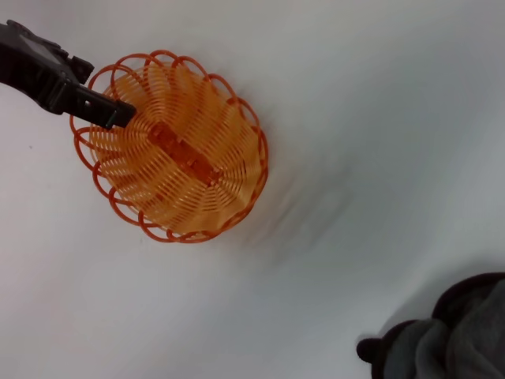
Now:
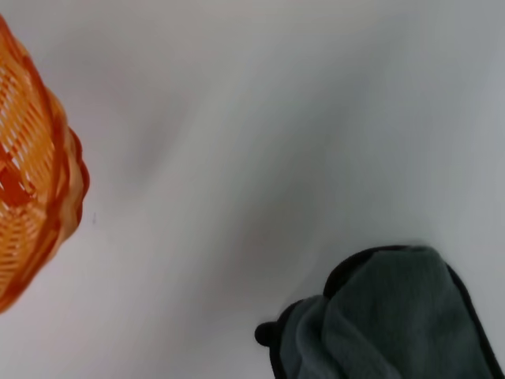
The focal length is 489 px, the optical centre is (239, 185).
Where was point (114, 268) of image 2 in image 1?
[215, 268]
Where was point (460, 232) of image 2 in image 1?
out of view
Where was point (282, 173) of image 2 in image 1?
[396, 186]
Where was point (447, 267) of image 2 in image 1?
out of view
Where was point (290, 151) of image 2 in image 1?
[407, 165]
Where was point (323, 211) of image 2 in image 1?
[438, 230]
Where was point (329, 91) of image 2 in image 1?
[455, 104]
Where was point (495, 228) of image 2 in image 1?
out of view
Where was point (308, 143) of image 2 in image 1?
[427, 157]
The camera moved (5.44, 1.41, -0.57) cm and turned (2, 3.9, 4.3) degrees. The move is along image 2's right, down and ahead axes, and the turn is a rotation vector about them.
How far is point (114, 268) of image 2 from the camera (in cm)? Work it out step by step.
Match in image 1: (215, 268)
Lens distortion: small
With the camera's turn undone = (215, 268) rotated by (-2, -3.9, -4.3) degrees = (188, 289)
Shift in x = 188 - 114 = 74 px
Pixels from centre = 188 - 239 = -51 px
Depth = (focal length × move right - pixels from centre × move ahead) / shift = (489 × 5.44 - (-51) × (-0.57)) / 74 = (2660.16 - 29.07) / 74 = 2631.09 / 74 = 35.6 cm
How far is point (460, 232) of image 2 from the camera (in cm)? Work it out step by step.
Match in image 1: out of view, so can't triangulate
Depth ≈ 33.3 cm
